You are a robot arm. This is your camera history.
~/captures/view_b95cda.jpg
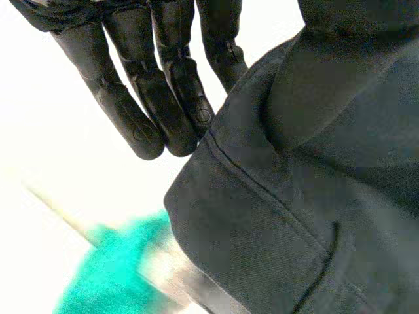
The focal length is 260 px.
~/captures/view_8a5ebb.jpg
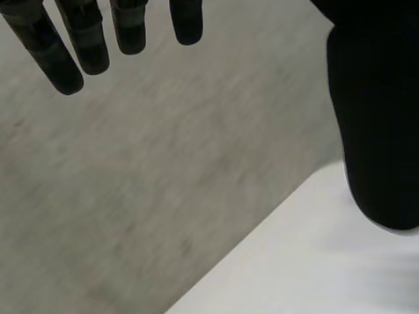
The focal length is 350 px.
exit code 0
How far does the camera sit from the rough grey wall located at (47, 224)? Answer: 57.3 cm
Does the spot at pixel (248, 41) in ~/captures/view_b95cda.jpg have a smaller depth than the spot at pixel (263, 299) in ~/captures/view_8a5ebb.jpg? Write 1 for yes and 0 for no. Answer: 0
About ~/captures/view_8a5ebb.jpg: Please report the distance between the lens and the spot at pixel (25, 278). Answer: 54.1 cm
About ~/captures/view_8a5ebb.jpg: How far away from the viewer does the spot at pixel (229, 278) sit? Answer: 61.7 cm
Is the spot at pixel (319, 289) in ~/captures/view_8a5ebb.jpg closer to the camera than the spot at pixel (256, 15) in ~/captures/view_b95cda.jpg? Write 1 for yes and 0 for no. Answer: 1
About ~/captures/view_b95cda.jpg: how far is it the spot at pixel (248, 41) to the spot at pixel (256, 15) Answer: 6.2 cm
